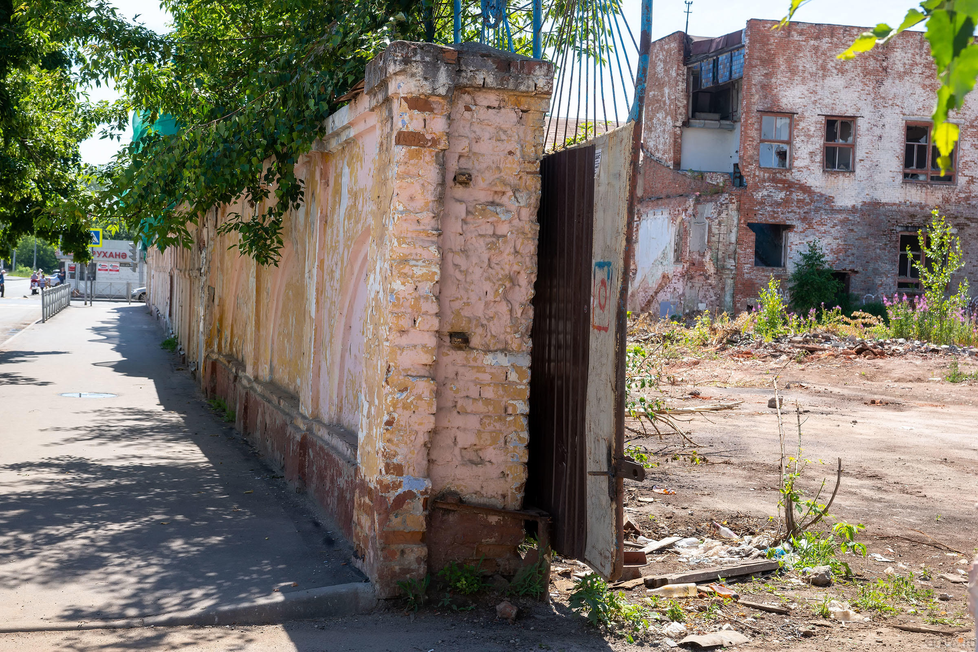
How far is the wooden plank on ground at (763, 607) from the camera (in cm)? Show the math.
Opposite edges: (737, 602), (789, 611)
Physical span: about 28.7 cm
Span in the image = sqrt((789 - 737)^2 + (611 - 602)^2) = 53 px
Focal length: about 830 px
Depth = focal length * physical span / span in the image = 830 * 28.7 / 53 = 449.5 cm
